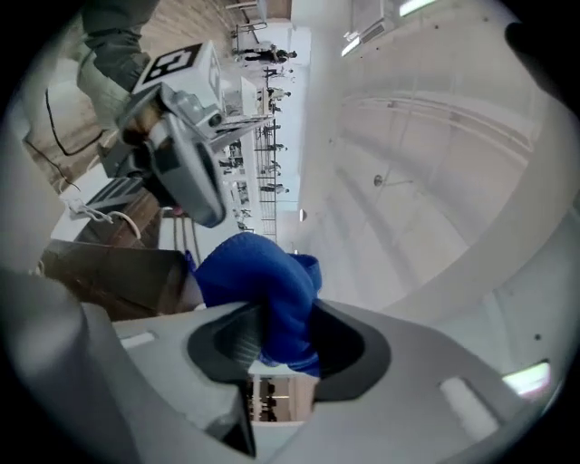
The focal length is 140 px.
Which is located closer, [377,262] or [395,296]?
[395,296]

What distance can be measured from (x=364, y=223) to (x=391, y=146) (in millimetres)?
2001

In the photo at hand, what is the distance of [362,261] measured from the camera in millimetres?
3531

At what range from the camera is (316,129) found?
4.951 metres

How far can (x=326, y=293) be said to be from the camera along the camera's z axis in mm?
5405

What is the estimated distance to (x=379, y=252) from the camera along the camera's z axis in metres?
2.901

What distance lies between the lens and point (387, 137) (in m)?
2.352

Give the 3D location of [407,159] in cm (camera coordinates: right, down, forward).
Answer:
(223.6, -135.6, 195.1)

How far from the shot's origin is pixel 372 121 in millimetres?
2707

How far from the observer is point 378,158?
277.4cm

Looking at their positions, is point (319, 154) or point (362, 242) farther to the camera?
point (319, 154)

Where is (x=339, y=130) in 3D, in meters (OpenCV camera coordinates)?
(1.946, -3.904, 4.513)

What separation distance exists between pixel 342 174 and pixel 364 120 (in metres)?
2.013

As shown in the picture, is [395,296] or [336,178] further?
[336,178]

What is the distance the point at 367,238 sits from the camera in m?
3.373

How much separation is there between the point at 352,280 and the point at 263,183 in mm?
6149

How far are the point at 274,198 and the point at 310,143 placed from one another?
11.159 ft
